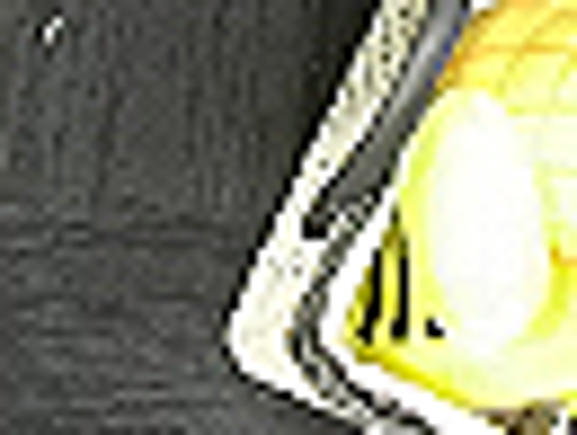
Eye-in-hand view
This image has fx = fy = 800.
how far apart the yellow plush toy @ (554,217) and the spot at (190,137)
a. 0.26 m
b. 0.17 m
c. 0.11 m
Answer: a
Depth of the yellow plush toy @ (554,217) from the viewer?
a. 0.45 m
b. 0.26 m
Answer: b
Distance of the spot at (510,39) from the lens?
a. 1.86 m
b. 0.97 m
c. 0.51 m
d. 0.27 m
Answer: d
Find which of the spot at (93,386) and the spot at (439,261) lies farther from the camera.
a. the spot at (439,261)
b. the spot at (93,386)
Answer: b
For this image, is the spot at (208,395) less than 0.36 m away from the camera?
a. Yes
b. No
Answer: b
